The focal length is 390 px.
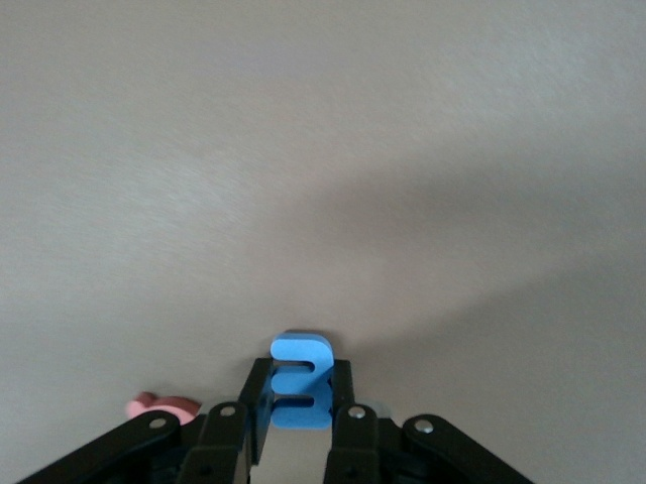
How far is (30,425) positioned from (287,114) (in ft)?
0.576

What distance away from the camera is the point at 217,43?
15.0cm

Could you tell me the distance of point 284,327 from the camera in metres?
0.162

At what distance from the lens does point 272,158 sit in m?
0.155

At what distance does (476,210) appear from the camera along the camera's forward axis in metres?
0.154

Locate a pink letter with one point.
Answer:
(159, 407)

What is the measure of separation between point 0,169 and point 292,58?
128 mm

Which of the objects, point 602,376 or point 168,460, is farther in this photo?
point 602,376

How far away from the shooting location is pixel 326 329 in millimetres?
162

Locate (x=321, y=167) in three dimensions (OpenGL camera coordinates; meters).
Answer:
(-0.002, 0.031, -0.154)

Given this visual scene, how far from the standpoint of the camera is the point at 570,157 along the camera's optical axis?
0.493 ft

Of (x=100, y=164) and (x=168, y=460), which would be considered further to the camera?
(x=100, y=164)

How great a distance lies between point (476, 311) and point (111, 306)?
152 mm

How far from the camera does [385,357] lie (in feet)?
0.531

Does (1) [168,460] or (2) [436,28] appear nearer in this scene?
(1) [168,460]

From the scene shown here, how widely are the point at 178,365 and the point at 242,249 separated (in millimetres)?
58

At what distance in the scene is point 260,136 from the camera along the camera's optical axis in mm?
154

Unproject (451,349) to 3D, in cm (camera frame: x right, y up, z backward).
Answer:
(5.2, -4.2, -16.1)
